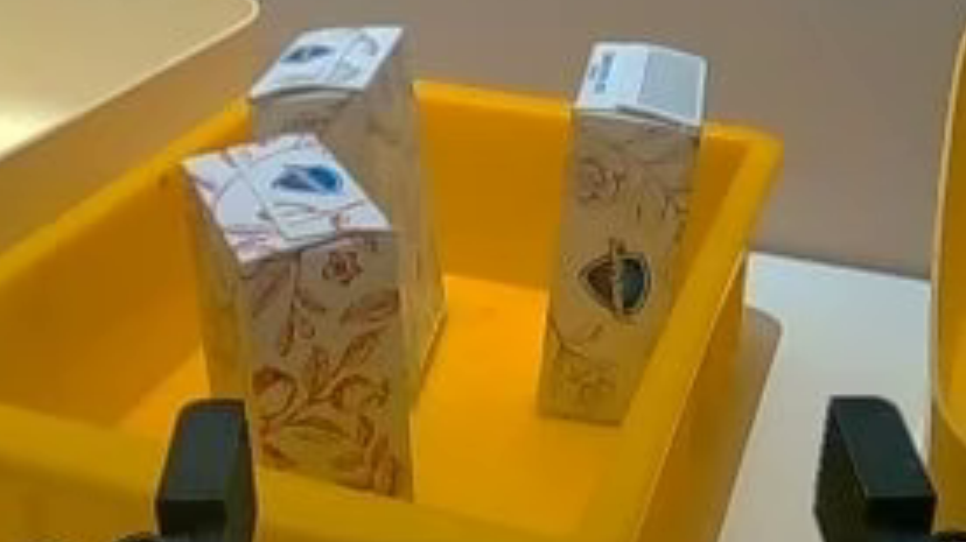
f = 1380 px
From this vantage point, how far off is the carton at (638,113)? I'd say 371 mm.
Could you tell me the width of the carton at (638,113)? Maybe 33 mm.
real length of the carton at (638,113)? Roughly 111 mm at its longest.
